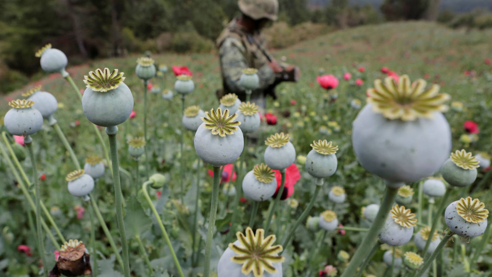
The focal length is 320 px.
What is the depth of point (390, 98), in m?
0.157
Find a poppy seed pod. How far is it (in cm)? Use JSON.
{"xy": [402, 130], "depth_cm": 15.7}
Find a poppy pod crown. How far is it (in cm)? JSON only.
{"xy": [406, 98], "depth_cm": 15.6}
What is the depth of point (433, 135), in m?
0.156
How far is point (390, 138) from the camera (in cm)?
15.8
